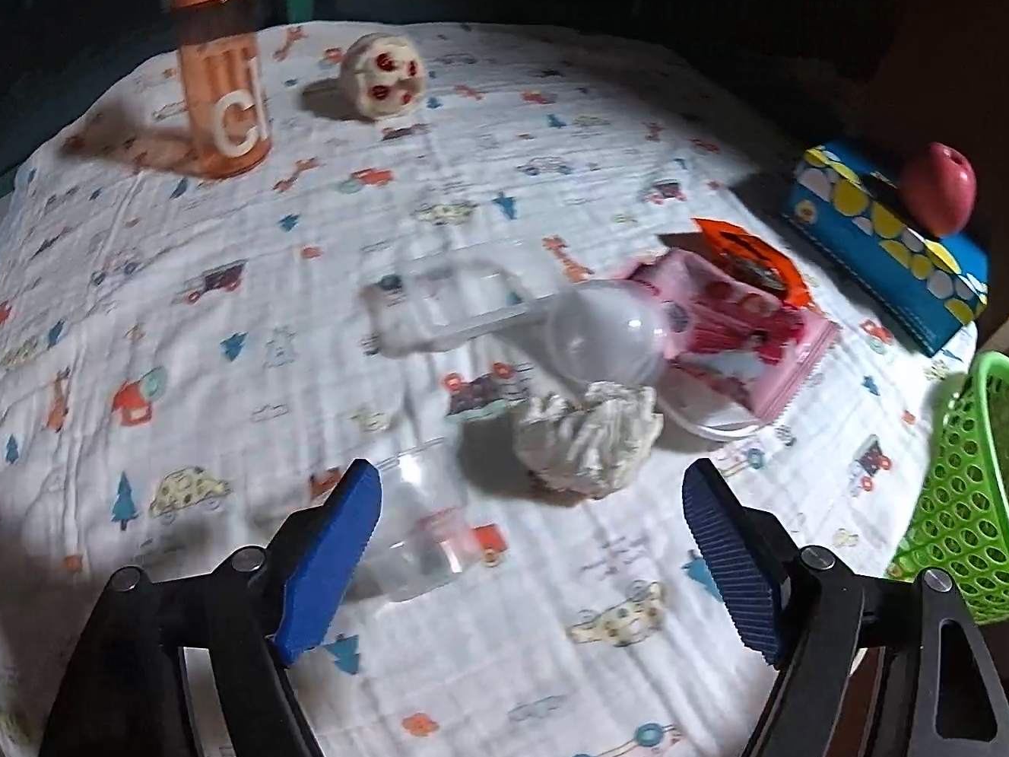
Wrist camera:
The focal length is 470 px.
To shift the view from the crumpled white tissue toward the pink wrapper seen at (746, 334), should the camera pan left or right?
a. right b. left
Answer:
a
Which would a tape measure from the camera show a smaller reading for, the crumpled white tissue or the orange wrapper seen at (750, 258)?
a. the crumpled white tissue b. the orange wrapper
Answer:
a
Shifting my gaze from the orange bottle seen at (217, 62) to the crumpled white tissue in this shot, do my eyes move left or right?
a. left b. right
Answer:
b
If a sheet slid horizontally across the camera's lens and covered the pink wrapper seen at (746, 334) before the orange bottle seen at (217, 62), which side did it come in from, right or left?
a. left b. right
Answer:
b
Pulling a blind down over this picture from the top, which disappears first: the orange wrapper seen at (750, 258) or the crumpled white tissue?
a. the crumpled white tissue b. the orange wrapper
Answer:
b
